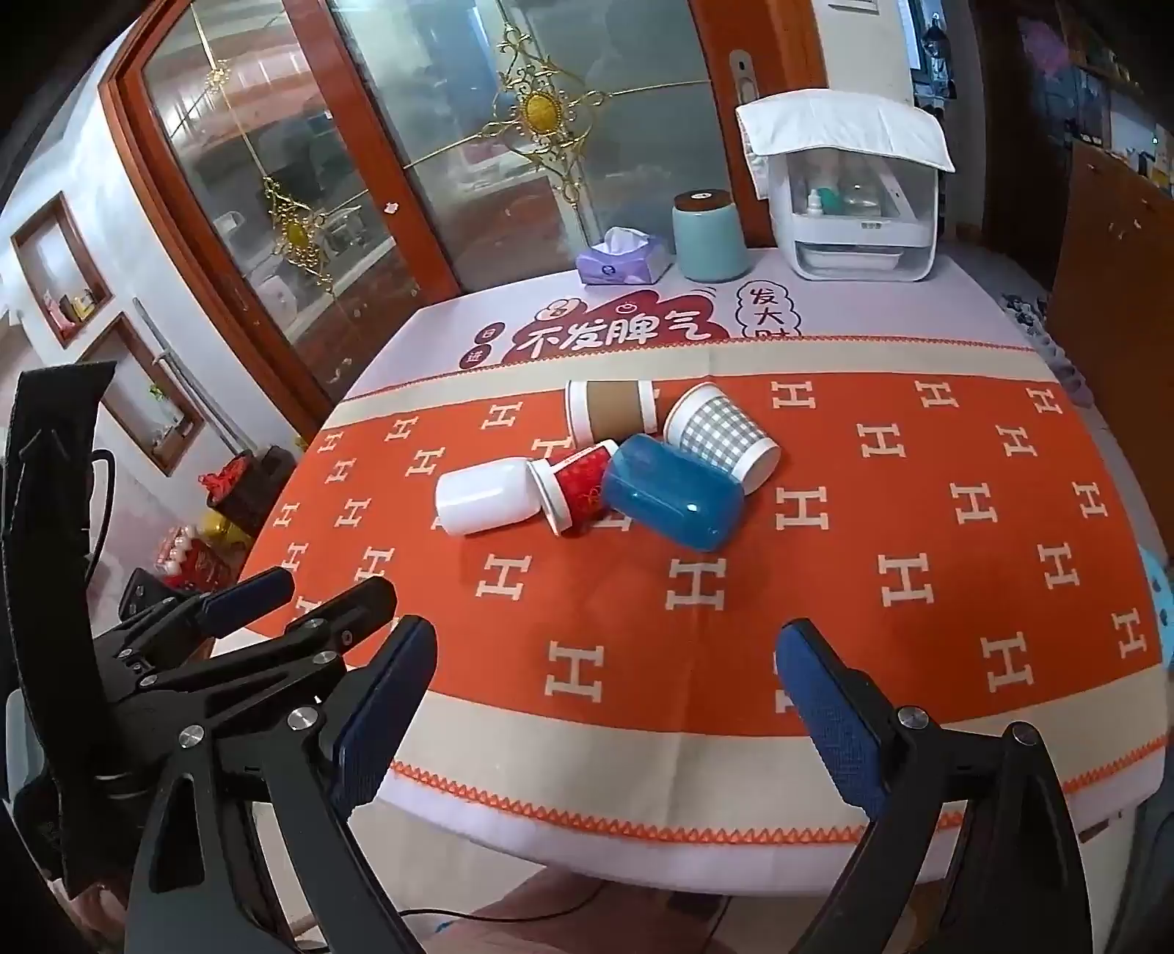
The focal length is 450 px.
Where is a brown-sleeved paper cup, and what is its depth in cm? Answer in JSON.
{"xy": [601, 409], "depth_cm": 43.1}
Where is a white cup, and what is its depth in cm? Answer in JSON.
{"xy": [491, 494], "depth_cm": 40.9}
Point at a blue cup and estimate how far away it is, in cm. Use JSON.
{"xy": [658, 485], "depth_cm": 35.6}
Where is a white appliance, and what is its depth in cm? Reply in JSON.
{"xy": [845, 166], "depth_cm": 44.1}
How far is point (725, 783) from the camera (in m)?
0.257
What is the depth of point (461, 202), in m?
0.740
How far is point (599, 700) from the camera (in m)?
0.317
